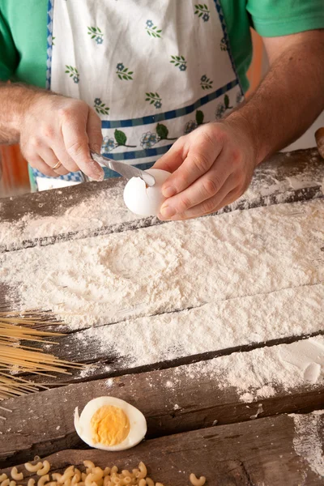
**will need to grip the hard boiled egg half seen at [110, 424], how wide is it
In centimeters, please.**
About 4.3 centimeters

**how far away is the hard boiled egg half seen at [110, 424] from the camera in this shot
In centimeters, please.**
About 64.7 centimeters

